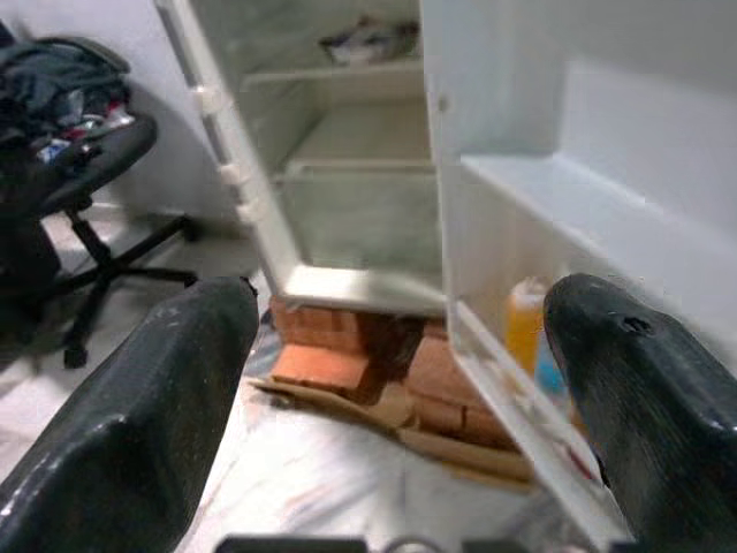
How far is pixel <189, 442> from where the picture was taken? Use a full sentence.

Looking through the camera, pixel <189, 442> is about 2.7 inches away.

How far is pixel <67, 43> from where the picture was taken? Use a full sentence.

Looking through the camera, pixel <67, 43> is about 46.7 inches away.

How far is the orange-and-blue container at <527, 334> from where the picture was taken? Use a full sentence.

Looking through the camera, the orange-and-blue container at <527, 334> is about 20.6 inches away.

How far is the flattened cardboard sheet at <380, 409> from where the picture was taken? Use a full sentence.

Looking through the camera, the flattened cardboard sheet at <380, 409> is about 36.8 inches away.

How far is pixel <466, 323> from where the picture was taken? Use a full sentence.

Looking through the camera, pixel <466, 323> is about 23.9 inches away.

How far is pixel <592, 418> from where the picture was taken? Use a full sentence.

Looking through the camera, pixel <592, 418> is about 3.3 inches away.

